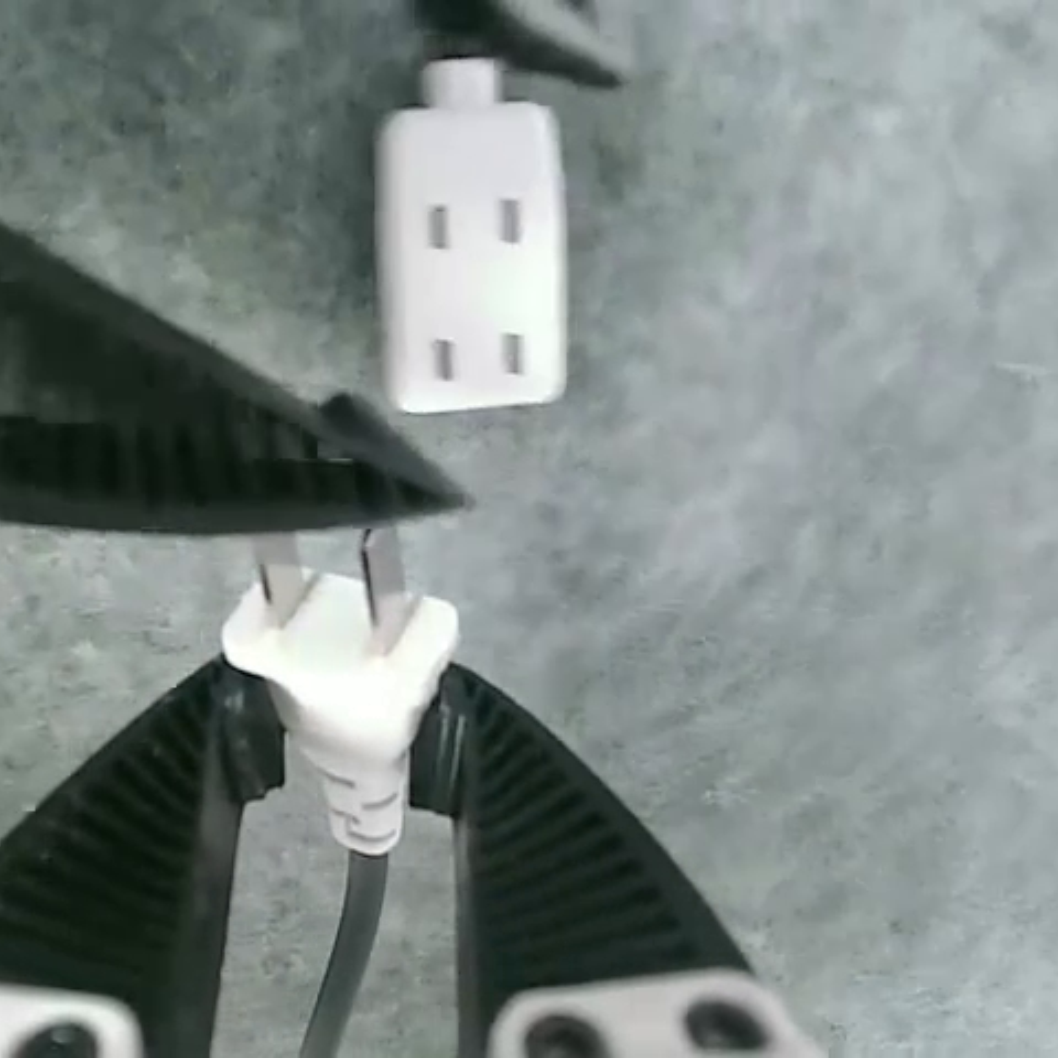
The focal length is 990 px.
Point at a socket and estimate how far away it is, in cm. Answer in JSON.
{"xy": [470, 232], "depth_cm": 16.3}
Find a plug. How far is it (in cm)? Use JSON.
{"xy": [340, 664], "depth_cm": 11.2}
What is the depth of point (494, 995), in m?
0.079
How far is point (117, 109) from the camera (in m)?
0.171
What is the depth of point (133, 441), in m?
0.082
